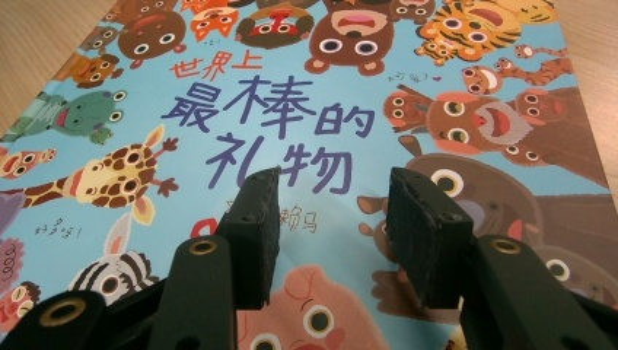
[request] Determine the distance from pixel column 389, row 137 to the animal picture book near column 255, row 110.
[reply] Around 62 mm.
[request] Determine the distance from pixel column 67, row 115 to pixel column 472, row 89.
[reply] Around 198 mm.
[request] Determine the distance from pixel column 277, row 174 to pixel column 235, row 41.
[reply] Around 113 mm.
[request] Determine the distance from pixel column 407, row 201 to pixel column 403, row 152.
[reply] Around 51 mm.
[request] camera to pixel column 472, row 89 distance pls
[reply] Around 137 mm.
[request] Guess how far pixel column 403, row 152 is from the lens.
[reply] Around 126 mm.
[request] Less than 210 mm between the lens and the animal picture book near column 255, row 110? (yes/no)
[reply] Yes.
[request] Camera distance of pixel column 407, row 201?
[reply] Around 79 mm.
